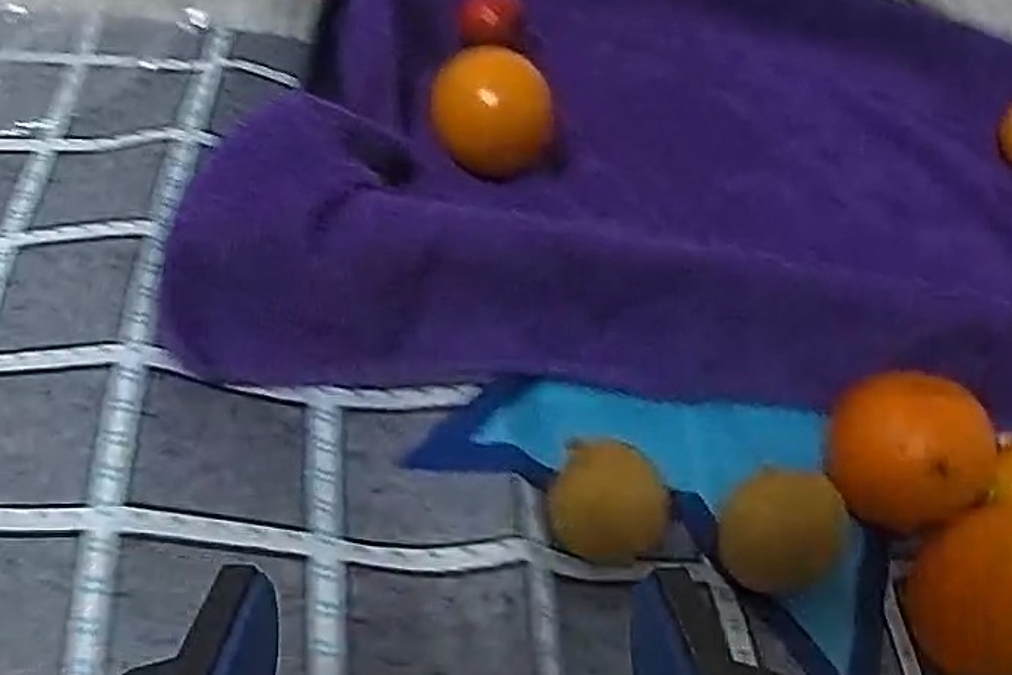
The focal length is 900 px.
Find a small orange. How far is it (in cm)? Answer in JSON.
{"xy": [488, 98], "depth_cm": 23.0}
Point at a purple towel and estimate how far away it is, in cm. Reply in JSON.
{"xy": [774, 205], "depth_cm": 26.3}
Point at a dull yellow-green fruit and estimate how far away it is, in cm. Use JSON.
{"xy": [781, 521], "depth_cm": 16.8}
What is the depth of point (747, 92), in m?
0.308
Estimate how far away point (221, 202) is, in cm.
17.5
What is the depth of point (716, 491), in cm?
19.5
